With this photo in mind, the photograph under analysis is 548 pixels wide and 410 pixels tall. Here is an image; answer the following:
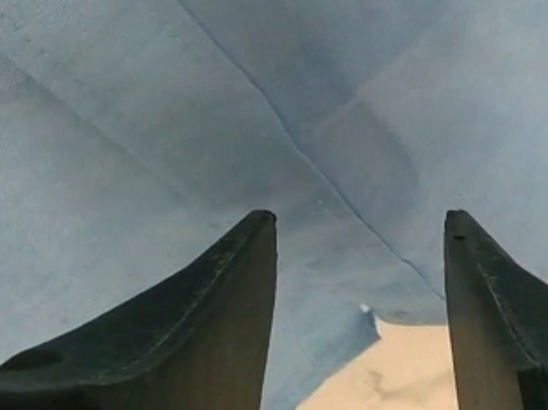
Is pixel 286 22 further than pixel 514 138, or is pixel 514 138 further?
pixel 514 138

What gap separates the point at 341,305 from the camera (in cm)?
21.2

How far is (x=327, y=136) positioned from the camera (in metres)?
0.171

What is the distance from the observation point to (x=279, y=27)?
147 mm

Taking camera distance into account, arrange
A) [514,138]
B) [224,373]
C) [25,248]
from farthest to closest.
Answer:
[514,138] → [25,248] → [224,373]

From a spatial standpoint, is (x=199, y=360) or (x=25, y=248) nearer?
(x=199, y=360)

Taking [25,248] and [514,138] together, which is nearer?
[25,248]

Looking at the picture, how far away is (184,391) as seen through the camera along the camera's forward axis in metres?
0.082

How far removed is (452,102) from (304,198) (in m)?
0.045

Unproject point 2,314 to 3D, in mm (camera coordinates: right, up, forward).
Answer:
(-62, -25, 177)

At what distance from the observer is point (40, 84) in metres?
0.142

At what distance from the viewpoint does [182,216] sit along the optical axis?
17.4cm

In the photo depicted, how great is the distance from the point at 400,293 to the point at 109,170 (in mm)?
99

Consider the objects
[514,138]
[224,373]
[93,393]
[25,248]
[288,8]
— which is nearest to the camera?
[93,393]

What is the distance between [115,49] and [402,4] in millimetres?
62

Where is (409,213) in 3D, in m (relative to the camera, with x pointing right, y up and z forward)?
(0.038, -0.002, 0.194)

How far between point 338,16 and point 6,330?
0.353 feet

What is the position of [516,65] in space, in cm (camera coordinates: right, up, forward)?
(6.3, 3.6, 17.3)

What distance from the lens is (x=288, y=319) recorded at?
0.209m

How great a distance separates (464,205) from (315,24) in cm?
8.0

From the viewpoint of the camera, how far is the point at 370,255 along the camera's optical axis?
0.199 meters

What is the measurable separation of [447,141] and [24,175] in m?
0.102

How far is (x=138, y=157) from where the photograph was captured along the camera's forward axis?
0.160 m
